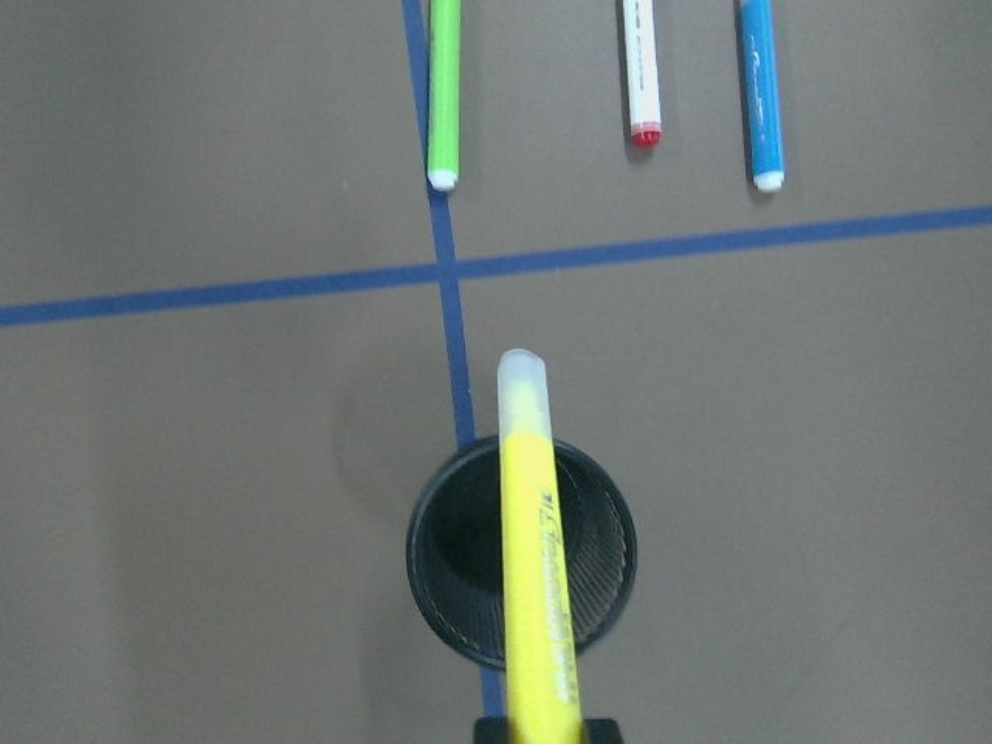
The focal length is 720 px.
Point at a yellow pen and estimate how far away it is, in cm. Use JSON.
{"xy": [543, 678], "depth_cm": 16.2}
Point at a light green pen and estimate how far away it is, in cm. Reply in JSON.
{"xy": [445, 135], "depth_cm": 37.0}
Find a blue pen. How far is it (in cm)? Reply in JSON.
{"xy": [763, 109], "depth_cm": 39.2}
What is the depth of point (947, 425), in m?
0.394
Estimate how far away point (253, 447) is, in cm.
37.8
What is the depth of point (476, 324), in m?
0.388
